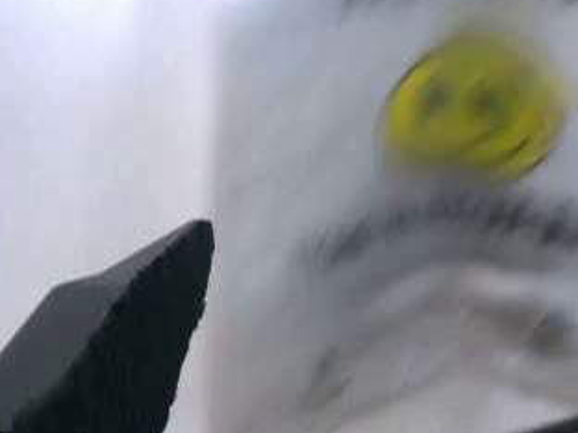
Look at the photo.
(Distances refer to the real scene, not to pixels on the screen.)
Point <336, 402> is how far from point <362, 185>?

11.0 centimeters

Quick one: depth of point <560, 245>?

39.3 centimeters

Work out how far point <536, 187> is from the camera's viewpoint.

38.0 centimeters

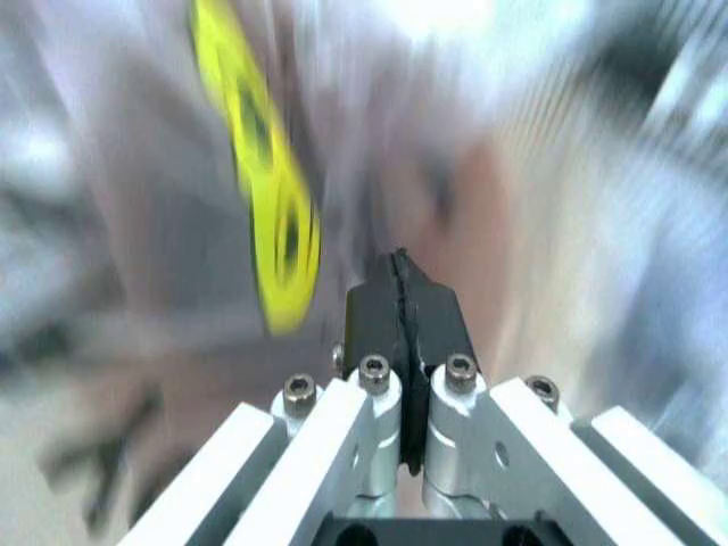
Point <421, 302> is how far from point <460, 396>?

3.5 centimeters

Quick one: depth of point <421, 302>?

11.8 centimeters

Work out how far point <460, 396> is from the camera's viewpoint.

8.7 centimeters

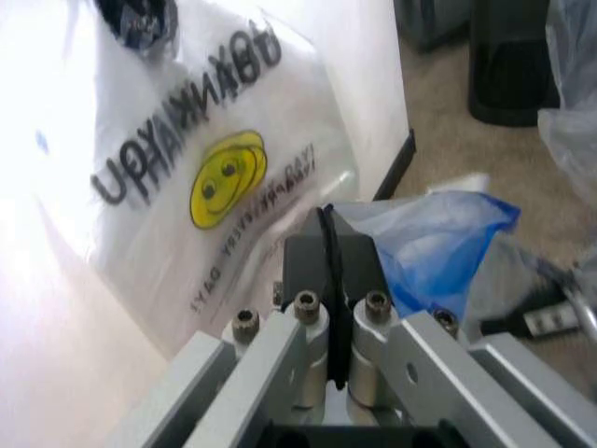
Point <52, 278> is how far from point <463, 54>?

117.6 centimeters

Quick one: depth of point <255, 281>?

44.1 centimeters

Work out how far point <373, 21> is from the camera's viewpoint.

61.2 centimeters

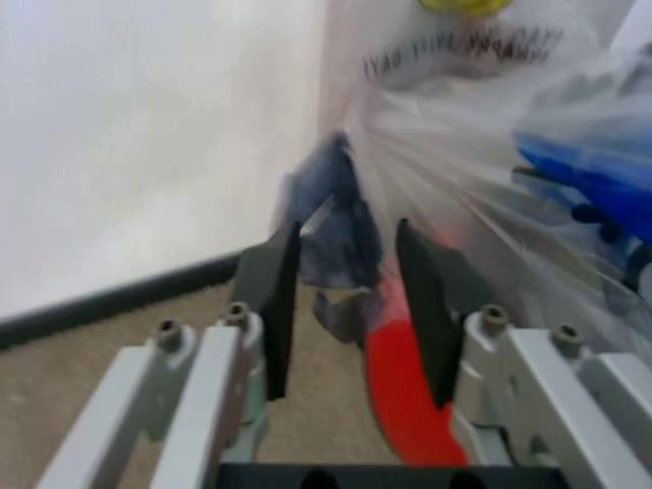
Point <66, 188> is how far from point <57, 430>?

28.0 centimeters

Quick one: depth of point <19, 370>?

50.0 centimeters

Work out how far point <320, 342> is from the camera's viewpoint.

55.1 centimeters

